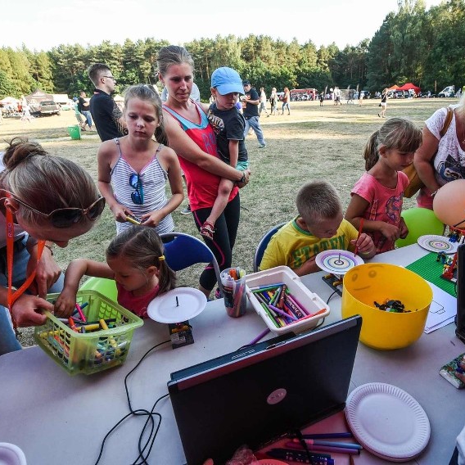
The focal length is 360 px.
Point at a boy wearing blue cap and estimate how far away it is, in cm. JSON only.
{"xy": [225, 136], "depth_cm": 167.6}
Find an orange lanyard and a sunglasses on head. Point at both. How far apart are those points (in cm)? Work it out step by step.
Orange lanyard: pixel (10, 263), depth ≈ 82.5 cm
Sunglasses on head: pixel (69, 213), depth ≈ 84.9 cm
Difference across the image ≈ 16.6 cm
Depth difference = 84.9 - 82.5 = 2.4 cm
Straight-line distance = √(difference across the image² + depth difference²) = √(16.6² + 2.4²) = 16.8 cm
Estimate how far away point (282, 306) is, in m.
1.00
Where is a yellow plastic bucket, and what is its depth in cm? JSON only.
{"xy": [381, 291], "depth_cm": 101.3}
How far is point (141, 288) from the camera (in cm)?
113.1
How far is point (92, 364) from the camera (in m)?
0.83
